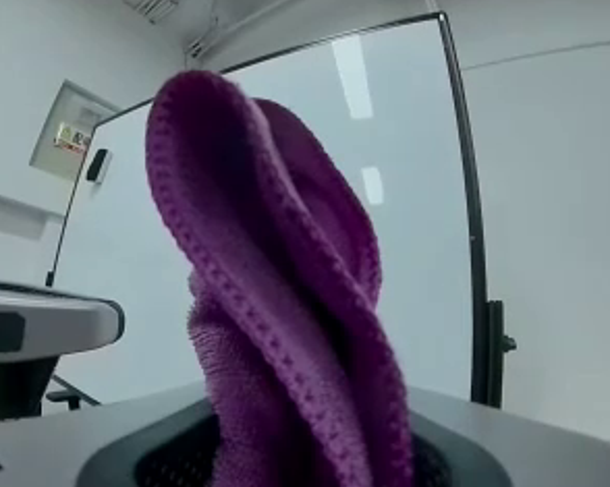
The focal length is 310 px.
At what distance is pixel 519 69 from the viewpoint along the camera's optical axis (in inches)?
39.32

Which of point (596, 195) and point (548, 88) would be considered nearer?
point (596, 195)

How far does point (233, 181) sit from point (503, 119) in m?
1.293

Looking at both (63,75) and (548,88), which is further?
(63,75)

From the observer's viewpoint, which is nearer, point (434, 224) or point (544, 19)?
point (434, 224)

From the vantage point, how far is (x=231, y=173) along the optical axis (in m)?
0.072

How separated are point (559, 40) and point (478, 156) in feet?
2.125

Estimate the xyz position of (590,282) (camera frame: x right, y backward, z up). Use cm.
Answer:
(87.9, -77.1, -13.2)

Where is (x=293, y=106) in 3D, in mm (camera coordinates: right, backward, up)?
(-24, -623, 287)

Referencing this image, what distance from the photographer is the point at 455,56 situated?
1.607 feet

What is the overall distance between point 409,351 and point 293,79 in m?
0.587

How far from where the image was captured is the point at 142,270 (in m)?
0.699

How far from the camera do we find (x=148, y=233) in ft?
2.358

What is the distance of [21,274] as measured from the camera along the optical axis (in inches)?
51.95

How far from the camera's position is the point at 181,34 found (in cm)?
198.8

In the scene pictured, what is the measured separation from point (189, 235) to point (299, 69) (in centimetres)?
69.6

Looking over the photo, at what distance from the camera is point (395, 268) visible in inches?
18.27
